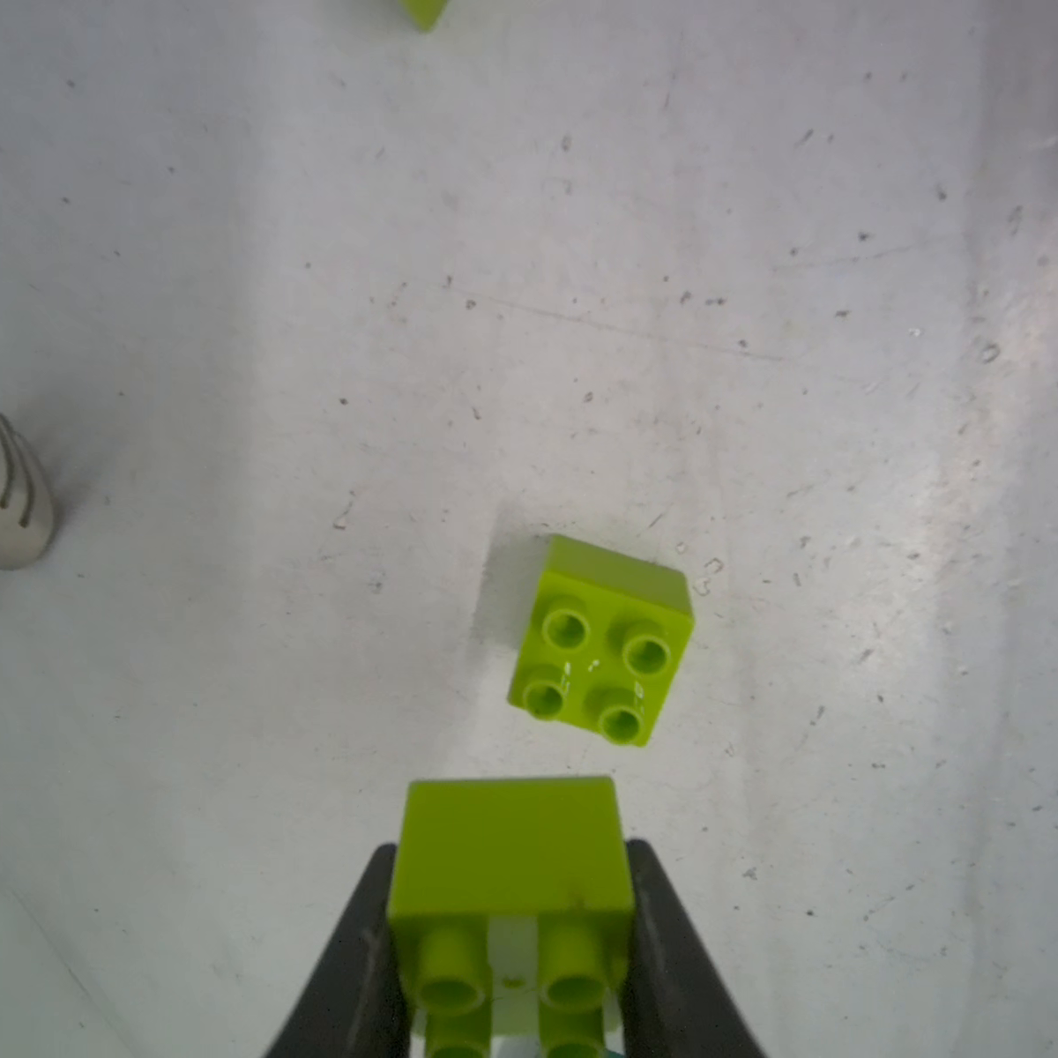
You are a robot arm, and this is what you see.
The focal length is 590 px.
depth of the small lime green brick located at [608, 633]	4.3 inches
the small lime green brick located at [608, 633] physical width	1.1 inches
